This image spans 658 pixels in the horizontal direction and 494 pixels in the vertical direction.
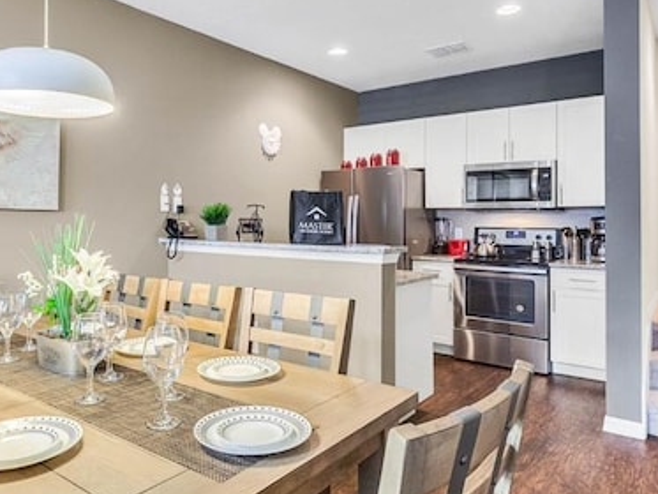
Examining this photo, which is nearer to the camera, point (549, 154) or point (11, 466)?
point (11, 466)

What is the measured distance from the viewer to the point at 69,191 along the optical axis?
10.4ft

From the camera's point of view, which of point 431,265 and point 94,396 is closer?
point 94,396

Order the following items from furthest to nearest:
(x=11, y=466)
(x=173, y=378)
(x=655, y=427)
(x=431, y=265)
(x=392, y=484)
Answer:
(x=431, y=265) > (x=655, y=427) > (x=173, y=378) > (x=11, y=466) > (x=392, y=484)

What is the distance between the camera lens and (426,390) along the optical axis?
360 cm

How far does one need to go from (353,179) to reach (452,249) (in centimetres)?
121

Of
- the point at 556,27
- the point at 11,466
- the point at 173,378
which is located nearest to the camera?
the point at 11,466

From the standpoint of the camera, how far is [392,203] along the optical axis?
5.10 m

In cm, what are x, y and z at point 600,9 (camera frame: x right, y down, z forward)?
(188, -167, 390)

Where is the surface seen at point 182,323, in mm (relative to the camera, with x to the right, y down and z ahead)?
(-377, 195, 1326)

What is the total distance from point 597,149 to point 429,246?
1.72m

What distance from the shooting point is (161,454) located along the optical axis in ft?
3.58

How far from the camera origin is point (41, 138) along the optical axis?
2969 mm

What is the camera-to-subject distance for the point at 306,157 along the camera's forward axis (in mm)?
5335

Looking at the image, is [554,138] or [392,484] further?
[554,138]

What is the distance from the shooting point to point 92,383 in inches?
55.7

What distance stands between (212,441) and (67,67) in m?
1.28

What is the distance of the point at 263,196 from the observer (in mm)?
4802

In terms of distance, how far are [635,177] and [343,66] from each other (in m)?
2.81

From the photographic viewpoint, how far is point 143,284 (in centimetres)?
242

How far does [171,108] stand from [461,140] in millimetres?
2756

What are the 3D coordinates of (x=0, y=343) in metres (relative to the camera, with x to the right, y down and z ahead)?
(-1.25, 0.37, 1.90)

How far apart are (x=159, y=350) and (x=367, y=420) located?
1.73 feet
